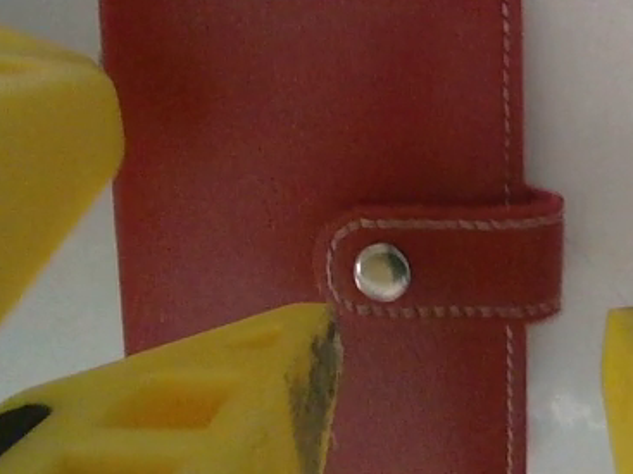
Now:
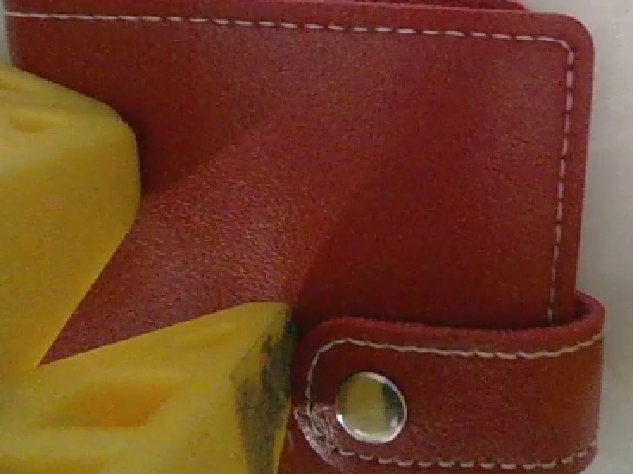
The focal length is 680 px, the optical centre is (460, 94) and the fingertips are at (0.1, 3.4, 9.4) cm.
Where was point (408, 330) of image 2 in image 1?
[406, 209]
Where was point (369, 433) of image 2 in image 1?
[381, 292]
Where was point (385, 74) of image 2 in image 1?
[372, 18]
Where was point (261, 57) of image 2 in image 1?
[283, 13]
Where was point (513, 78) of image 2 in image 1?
[463, 12]
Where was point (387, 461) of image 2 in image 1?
[395, 314]
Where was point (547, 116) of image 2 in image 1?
[491, 39]
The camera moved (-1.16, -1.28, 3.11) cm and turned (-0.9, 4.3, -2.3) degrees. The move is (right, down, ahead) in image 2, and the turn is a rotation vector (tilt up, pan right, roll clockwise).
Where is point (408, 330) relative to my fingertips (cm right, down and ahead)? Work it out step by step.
Same point in image 1: (406, 209)
Lens distortion: small
With the camera's turn undone = (406, 209) rotated by (0.9, -4.3, 2.3) degrees = (350, 196)
Disparity in y = 196 − 330 = -134 px
Pixels from centre = 196 − 94 = 102 px
Depth = (focal length × move down − pixels from centre × move ahead) ÷ disparity = (680 × (-1.28) − 102 × 3.11) ÷ (-134) = (-870.4 − 317.22) ÷ (-134) = -1187.62 ÷ (-134) = 8.9 cm
Right of the camera = (x − centre x) × depth ÷ focal length = (408 − 460) × 8.9 ÷ 680 = -0.7 cm
Down from the camera = (y − centre y) × depth ÷ focal length = (330 − 94) × 8.9 ÷ 680 = 3.1 cm
From the fingertips = (right, down, depth) − fingertips = (-0.7, 3.1, 8.9) − (0.1, 3.4, 9.4) = (-0.8, -0.3, -0.5) cm
Between the fingers? yes
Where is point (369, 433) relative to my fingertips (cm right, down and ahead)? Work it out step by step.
Same point in image 1: (381, 292)
Lens distortion: small
With the camera's turn undone = (381, 292) rotated by (0.9, -4.3, 2.3) degrees = (321, 278)
Disparity in y = 278 − 433 = -155 px
Pixels from centre = 278 − 94 = 184 px
Depth = (focal length × move down − pixels from centre × move ahead) ÷ disparity = (680 × (-1.28) − 184 × 3.11) ÷ (-155) = (-870.4 − 572.24) ÷ (-155) = -1442.64 ÷ (-155) = 9.3 cm
Right of the camera = (x − centre x) × depth ÷ focal length = (369 − 460) × 9.3 ÷ 680 = -1.2 cm
Down from the camera = (y − centre y) × depth ÷ focal length = (433 − 94) × 9.3 ÷ 680 = 4.6 cm
From the fingertips = (right, down, depth) − fingertips = (-1.2, 4.6, 9.3) − (0.1, 3.4, 9.4) = (-1.3, 1.2, -0.1) cm
Between the fingers? maybe
